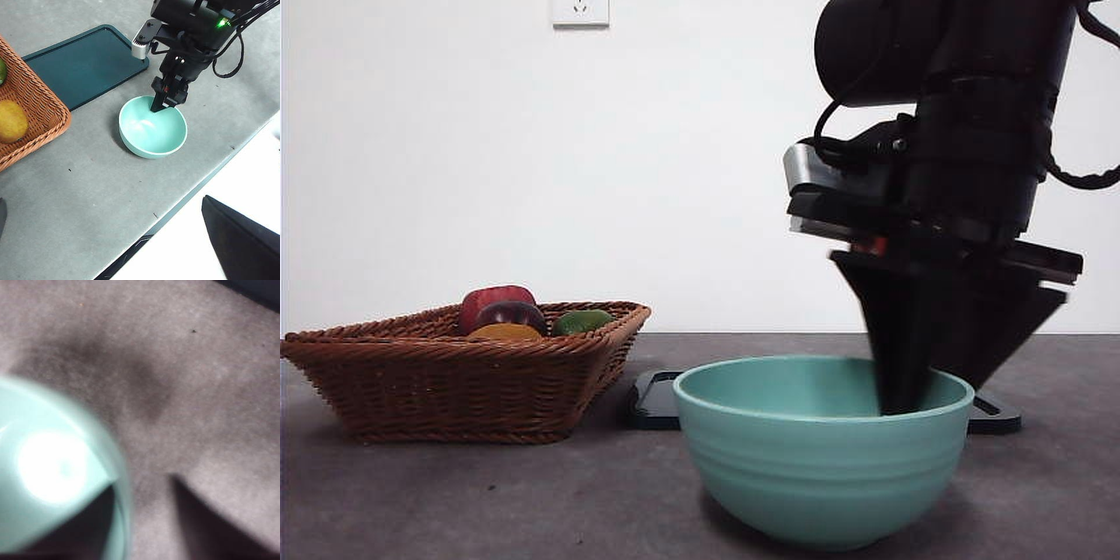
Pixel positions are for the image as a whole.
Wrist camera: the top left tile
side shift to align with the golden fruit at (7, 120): Left 152mm
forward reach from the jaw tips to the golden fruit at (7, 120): 291mm
